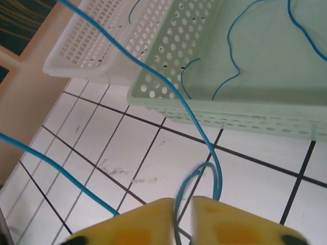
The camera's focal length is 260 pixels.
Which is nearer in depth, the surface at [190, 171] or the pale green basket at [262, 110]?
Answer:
the pale green basket at [262, 110]
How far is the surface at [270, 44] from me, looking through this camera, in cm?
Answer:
30.4 cm
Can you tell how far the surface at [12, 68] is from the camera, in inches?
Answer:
25.9 in
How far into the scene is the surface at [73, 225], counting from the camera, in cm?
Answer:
39.9 cm
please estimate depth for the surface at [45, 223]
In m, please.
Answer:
0.448 m
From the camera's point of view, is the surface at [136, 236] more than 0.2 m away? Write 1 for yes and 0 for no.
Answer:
0
